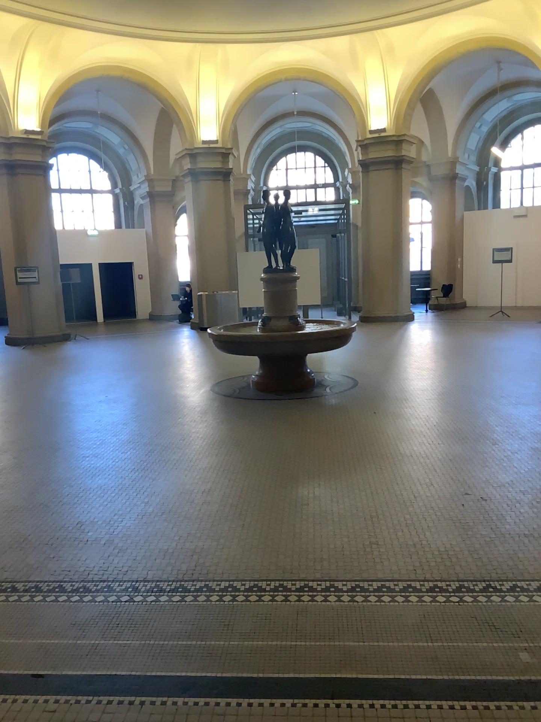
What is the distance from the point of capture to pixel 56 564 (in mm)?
3240

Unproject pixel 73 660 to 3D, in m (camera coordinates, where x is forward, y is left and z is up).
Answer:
(2.42, 0.79, -1.24)

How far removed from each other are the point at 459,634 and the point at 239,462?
259 cm

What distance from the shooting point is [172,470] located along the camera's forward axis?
184 inches

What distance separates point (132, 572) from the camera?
10.2 ft

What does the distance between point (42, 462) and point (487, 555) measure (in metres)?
3.49

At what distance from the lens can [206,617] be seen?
2.69 m

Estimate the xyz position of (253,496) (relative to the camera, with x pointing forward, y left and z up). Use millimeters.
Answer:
(4121, 108, -987)

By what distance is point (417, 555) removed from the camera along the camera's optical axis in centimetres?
315

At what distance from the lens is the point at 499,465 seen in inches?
175

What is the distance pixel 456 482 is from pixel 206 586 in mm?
2041

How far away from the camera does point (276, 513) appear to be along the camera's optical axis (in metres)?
3.81

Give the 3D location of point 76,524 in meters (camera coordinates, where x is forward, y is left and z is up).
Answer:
(3.73, 1.21, -1.07)

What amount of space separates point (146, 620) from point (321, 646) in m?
0.80

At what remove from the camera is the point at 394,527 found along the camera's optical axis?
3.51m

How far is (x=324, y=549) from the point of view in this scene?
3.28 m
